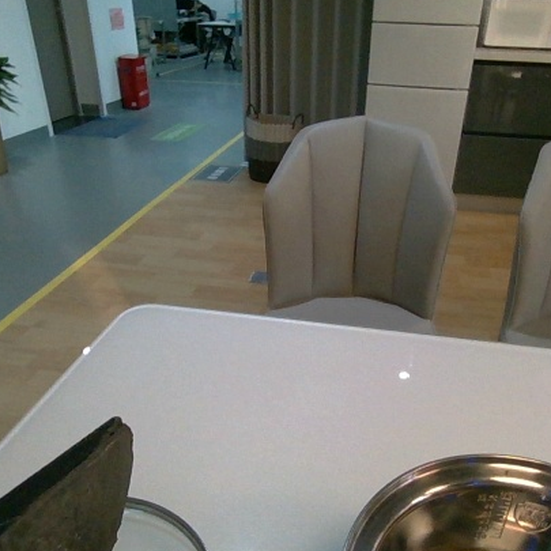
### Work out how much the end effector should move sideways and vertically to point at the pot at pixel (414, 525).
right by 68 mm; down by 236 mm

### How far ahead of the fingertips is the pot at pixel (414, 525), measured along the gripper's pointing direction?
approx. 178 mm

